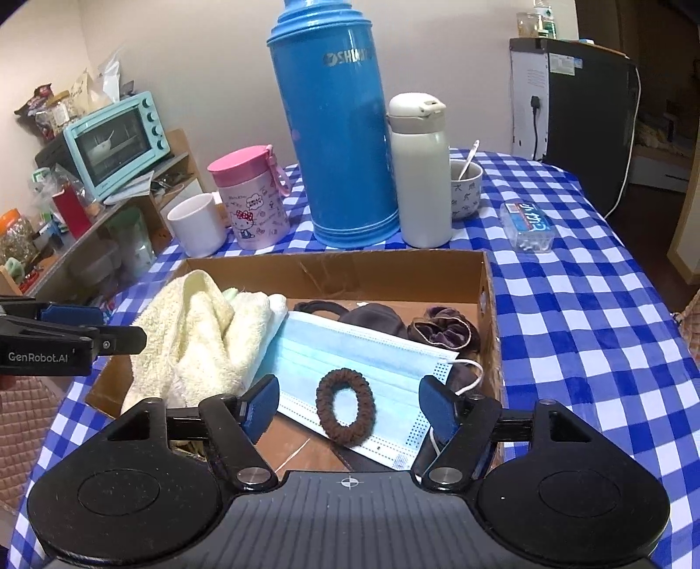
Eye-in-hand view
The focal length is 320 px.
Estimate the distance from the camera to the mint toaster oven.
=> Around 83.7 centimetres
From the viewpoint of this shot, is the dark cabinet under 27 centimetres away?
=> No
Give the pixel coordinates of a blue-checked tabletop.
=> (577, 306)
